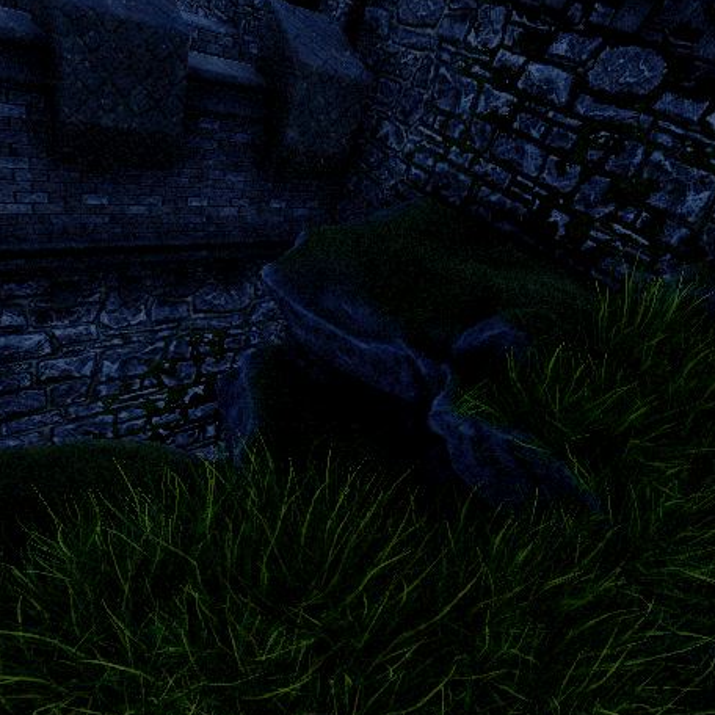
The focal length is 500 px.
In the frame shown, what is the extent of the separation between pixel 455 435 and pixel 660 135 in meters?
4.48

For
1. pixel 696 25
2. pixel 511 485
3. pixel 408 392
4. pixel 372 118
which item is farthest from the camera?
pixel 372 118

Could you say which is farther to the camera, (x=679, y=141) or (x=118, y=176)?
(x=118, y=176)

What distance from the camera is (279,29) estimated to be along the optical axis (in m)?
7.28

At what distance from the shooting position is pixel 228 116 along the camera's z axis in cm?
742

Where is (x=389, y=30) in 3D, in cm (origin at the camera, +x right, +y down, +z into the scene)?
(53, -534, 821)

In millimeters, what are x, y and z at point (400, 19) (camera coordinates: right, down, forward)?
(690, -5391, 8018)

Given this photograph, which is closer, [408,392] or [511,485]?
[511,485]

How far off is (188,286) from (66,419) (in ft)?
11.6

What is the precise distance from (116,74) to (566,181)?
5628 mm

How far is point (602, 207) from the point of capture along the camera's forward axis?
631cm

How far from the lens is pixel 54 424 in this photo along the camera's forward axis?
9.60 metres

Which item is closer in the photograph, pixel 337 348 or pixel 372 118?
pixel 337 348

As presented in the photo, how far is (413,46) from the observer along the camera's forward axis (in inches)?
313

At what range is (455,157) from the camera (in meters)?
7.75

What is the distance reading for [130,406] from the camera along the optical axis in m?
10.5

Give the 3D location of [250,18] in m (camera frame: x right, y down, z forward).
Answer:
(-2.27, -7.19, 10.69)

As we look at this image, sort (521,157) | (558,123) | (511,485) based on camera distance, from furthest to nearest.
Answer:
1. (521,157)
2. (558,123)
3. (511,485)

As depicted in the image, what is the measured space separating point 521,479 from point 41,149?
666cm

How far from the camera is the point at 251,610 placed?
113 inches

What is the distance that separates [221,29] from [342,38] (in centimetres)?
389

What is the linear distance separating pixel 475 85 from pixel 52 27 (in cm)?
534

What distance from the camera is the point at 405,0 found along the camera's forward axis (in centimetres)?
789
